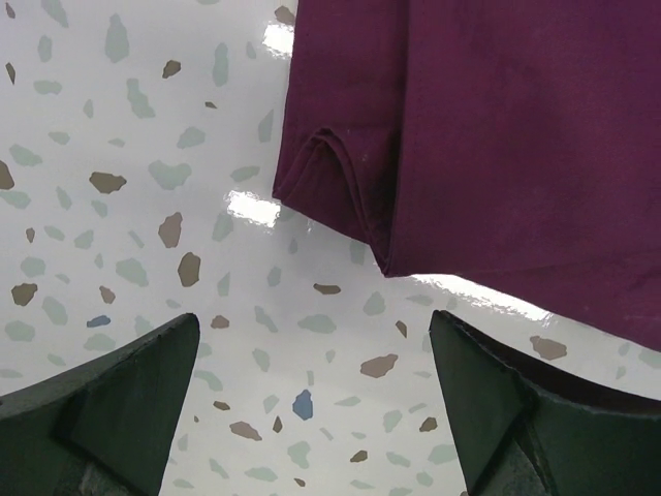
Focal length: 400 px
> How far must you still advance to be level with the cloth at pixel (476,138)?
75 mm.
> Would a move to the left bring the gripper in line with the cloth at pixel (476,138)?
No.
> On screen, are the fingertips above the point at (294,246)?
No.
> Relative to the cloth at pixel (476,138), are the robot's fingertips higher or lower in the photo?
Lower.
